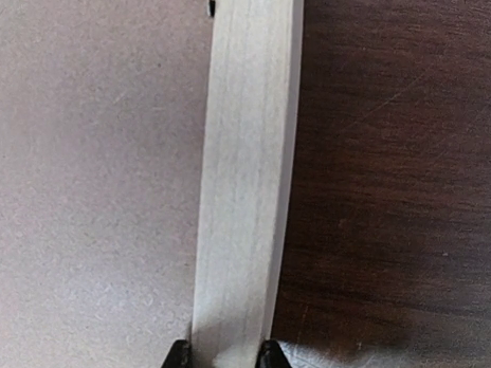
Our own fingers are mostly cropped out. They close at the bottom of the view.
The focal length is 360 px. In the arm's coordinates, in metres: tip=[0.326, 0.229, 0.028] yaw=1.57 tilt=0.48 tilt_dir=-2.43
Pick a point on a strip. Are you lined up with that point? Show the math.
Strip: at (254, 69)
Going straight down, the gripper lands at: (224, 359)
Offset right in the picture ≈ 0.010 m
Offset up in the picture ≈ 0.077 m
Picture right, in the arm's axes = (cos(yaw), sin(yaw)) = (cos(1.57), sin(1.57)) = (0.001, 1.000)
Picture up, in the arm's axes = (-sin(yaw), cos(yaw)) = (-1.000, 0.001)
Move = offset right × picture right + offset up × picture up = 0.010 × (0.001, 1.000) + 0.077 × (-1.000, 0.001) = (-0.077, 0.010) m
New position = tip + move = (0.326, 0.229) + (-0.077, 0.010) = (0.249, 0.239) m
Distance to move = √((-0.077)² + 0.010²) = 0.078 m
Lined up (within 0.02 m)? 0.078 ≥ 0.02, so no
